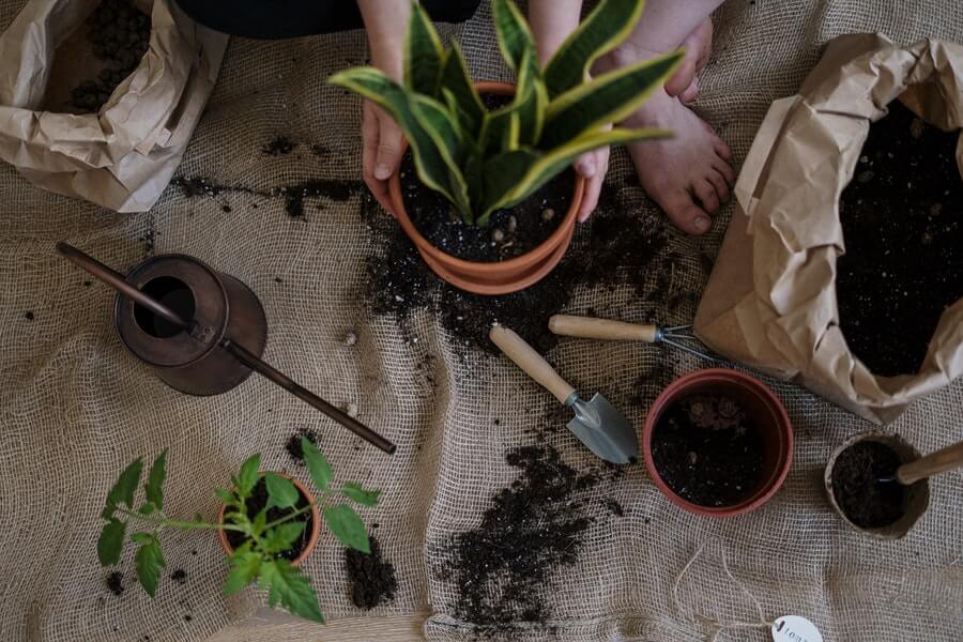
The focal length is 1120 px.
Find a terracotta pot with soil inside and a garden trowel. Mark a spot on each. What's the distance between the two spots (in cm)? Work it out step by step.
Terracotta pot with soil inside: at (494, 243), depth ≈ 106.7 cm
Garden trowel: at (586, 413), depth ≈ 115.4 cm
Offset in the image plane ≈ 19.5 cm
Depth offset = 115.4 - 106.7 = 8.7 cm
Total distance = √(offset in the image plane² + depth offset²) = √(19.5² + 8.7²) = 21.4 cm
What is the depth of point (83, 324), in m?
1.252
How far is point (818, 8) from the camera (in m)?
1.212
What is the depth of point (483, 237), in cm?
106.5
